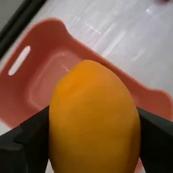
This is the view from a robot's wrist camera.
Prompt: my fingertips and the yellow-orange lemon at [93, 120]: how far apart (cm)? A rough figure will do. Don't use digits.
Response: Four centimetres

